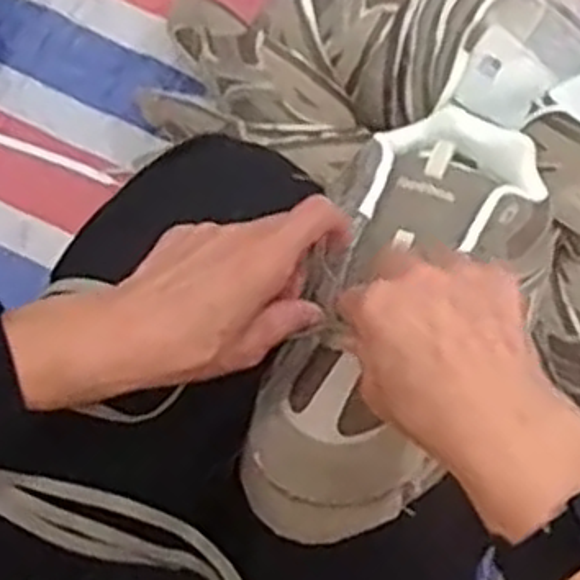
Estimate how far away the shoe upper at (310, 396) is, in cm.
54.2
